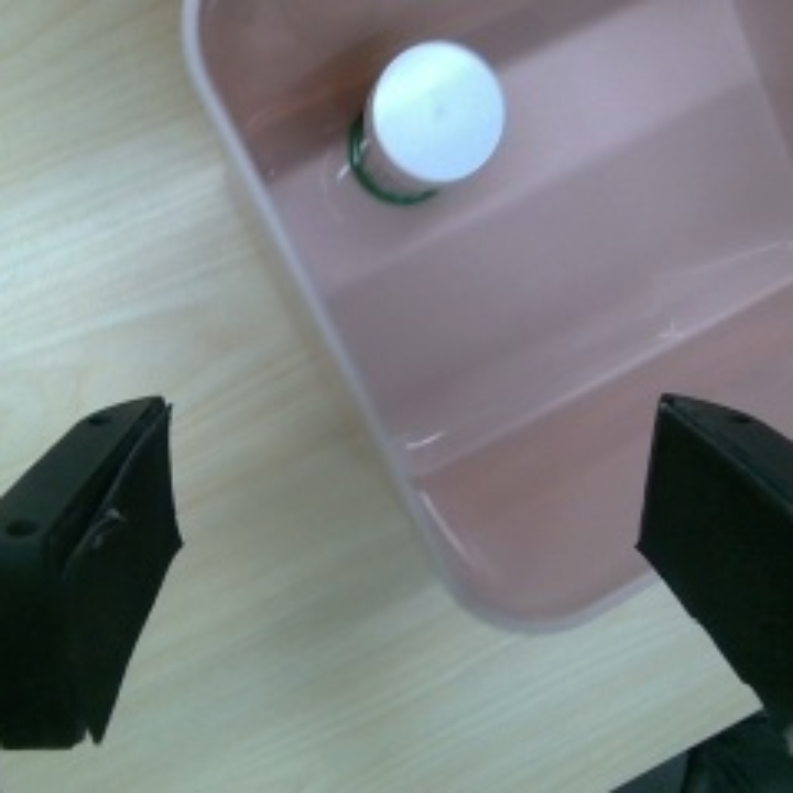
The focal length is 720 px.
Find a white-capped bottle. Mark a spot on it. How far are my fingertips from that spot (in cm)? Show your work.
Where the fingertips would meet: at (401, 444), depth ≈ 11.4 cm
White-capped bottle: at (434, 113), depth ≈ 21.0 cm
Ahead = object depth - fingertip depth = 21.0 - 11.4 = 9.6 cm
Right of the fingertips ≈ 1.8 cm
Down from the fingertips ≈ -9.0 cm
Straight-line distance = sqrt(ahead^2 + right^2 + down^2) = sqrt(9.6^2 + 1.8^2 + (-9.0)^2) = 13.3 cm
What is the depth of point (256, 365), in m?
0.265
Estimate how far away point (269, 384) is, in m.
0.267
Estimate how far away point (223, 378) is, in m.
0.264
